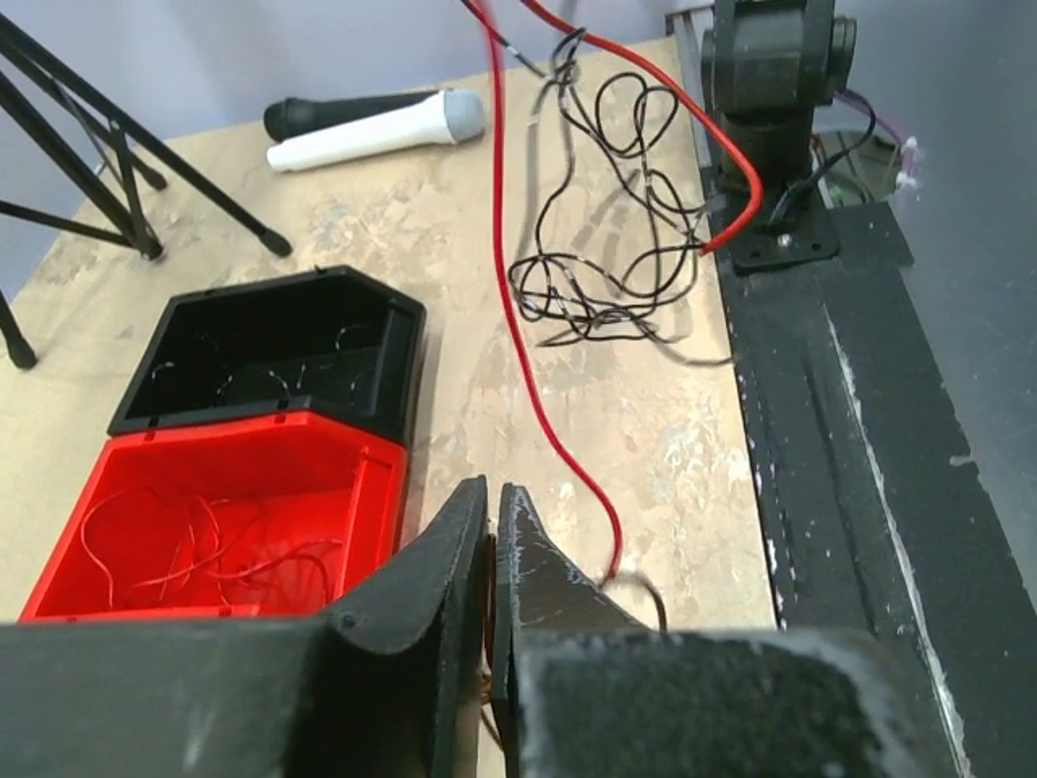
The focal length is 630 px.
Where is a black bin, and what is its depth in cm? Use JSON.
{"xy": [321, 341], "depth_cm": 47.7}
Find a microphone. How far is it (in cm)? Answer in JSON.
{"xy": [448, 117], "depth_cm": 59.8}
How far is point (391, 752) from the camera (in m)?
0.061
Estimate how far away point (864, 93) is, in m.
0.522
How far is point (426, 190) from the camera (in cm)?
59.6
